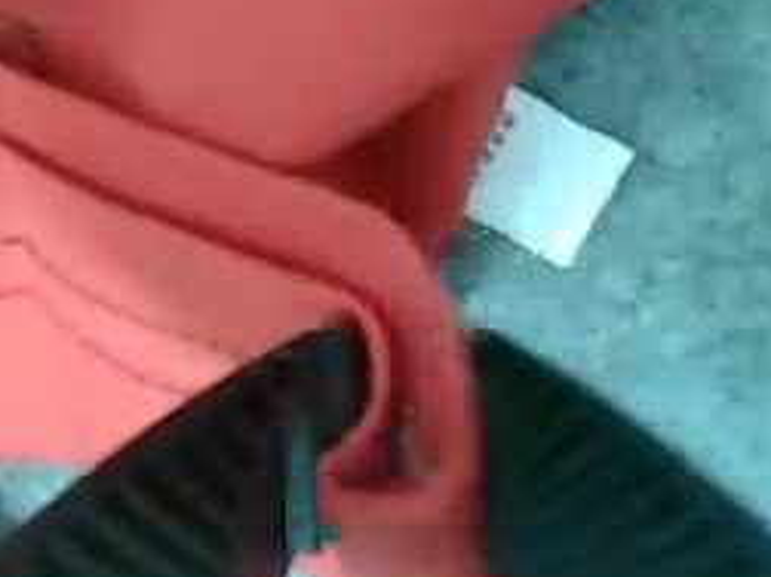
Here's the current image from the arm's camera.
Set the gripper width for the white label at pixel 545,179: how wide is it?
14 millimetres.
Need depth of the white label at pixel 545,179 from the camera.
(A) 48 millimetres
(B) 244 millimetres
(C) 82 millimetres
(D) 142 millimetres
(D) 142 millimetres
